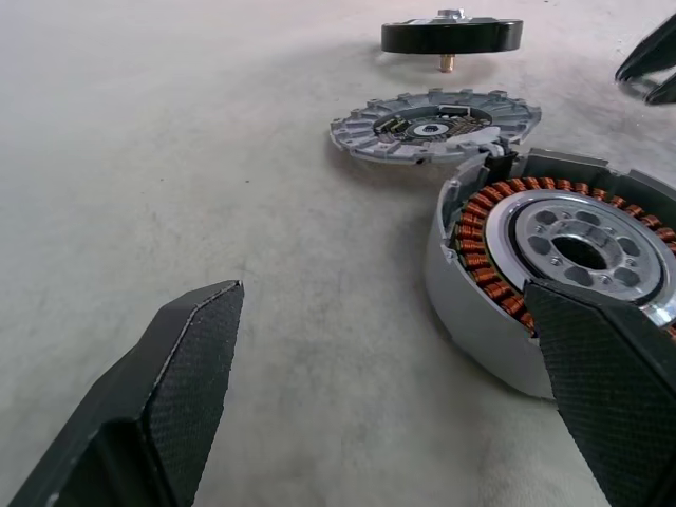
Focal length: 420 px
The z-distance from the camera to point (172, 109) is 19.3 cm.
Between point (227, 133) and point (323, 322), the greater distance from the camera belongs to point (227, 133).
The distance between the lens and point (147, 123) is 18.4 cm.
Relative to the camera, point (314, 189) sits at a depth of 15.4 cm.
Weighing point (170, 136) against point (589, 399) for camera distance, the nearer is point (589, 399).
